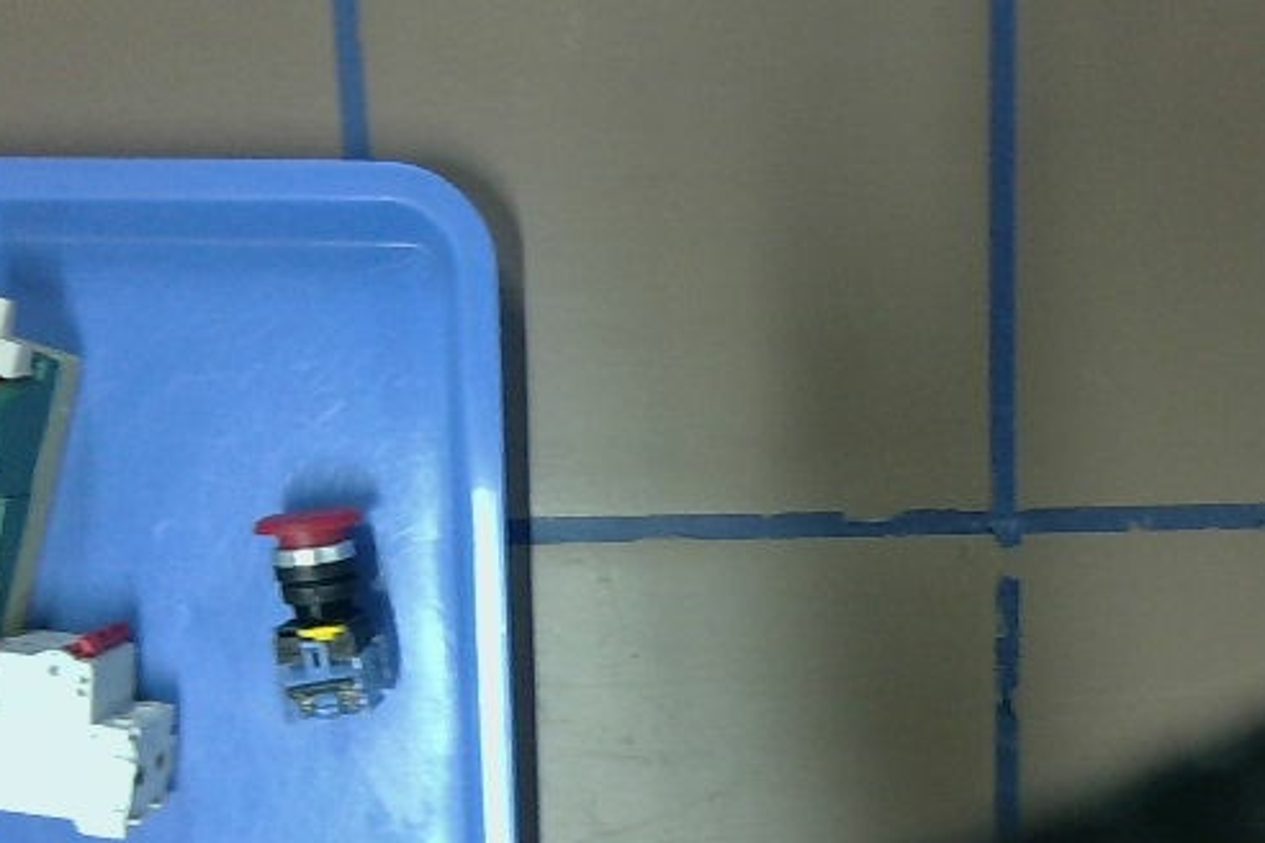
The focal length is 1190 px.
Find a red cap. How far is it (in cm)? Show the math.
Pixel: (320, 528)
Opposite edges: (255, 534), (358, 524)
Size in the image = √((358 - 255)² + (534 - 524)²) = 103 px
True size ≈ 3.6 cm
Depth = focal length · true size / size in the image = 1190 · 3.6 / 103 = 41.6 cm
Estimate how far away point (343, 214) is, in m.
0.42
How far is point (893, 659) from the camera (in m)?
0.47
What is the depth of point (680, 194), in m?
0.44
